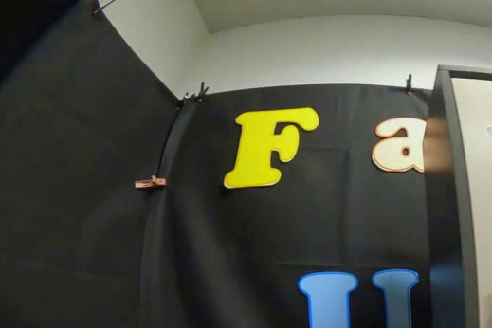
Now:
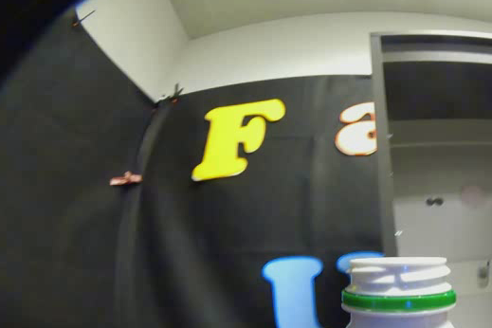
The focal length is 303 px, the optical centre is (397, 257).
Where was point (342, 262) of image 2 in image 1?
[378, 278]
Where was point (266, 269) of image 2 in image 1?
[302, 283]
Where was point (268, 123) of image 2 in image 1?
[303, 132]
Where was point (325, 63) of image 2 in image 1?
[358, 71]
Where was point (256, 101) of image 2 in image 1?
[289, 108]
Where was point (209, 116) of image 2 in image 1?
[240, 120]
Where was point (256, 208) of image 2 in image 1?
[290, 220]
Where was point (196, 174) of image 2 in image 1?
[228, 182]
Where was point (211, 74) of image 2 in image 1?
[238, 74]
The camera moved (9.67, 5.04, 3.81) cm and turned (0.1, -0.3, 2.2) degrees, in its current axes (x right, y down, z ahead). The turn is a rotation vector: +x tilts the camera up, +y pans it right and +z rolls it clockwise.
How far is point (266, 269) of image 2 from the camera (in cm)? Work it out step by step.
Match in image 1: (302, 283)
Lens distortion: too large to triangulate
Depth ≈ 73.3 cm
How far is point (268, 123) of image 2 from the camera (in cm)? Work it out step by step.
Match in image 1: (303, 132)
Lens distortion: too large to triangulate
Depth ≈ 81.1 cm
